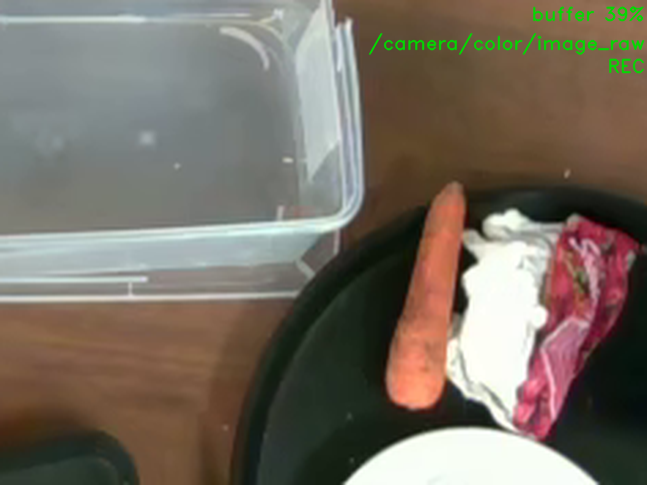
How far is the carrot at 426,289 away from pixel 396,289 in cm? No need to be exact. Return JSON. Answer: {"estimate_cm": 3}
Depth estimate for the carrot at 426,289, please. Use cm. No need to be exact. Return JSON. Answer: {"estimate_cm": 50}
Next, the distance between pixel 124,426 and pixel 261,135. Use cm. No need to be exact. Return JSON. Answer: {"estimate_cm": 19}
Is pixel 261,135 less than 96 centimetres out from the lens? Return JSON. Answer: {"estimate": true}
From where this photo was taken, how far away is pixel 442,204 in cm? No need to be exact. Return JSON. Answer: {"estimate_cm": 51}
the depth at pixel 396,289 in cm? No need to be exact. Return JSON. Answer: {"estimate_cm": 52}
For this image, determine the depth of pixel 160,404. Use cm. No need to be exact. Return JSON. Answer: {"estimate_cm": 48}
